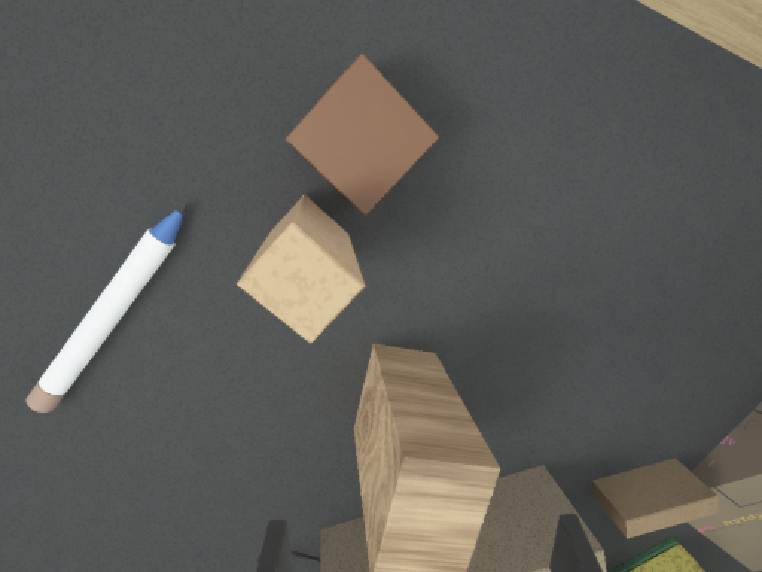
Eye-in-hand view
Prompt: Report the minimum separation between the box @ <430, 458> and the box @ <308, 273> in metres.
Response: 0.06

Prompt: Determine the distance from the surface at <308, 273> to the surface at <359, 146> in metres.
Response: 0.07

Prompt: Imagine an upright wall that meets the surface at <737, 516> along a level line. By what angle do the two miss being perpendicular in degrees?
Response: 29

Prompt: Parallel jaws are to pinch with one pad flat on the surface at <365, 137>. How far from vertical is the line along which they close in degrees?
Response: 0

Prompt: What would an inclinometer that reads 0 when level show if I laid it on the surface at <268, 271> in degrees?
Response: 0

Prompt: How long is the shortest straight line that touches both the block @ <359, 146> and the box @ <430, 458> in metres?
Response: 0.08

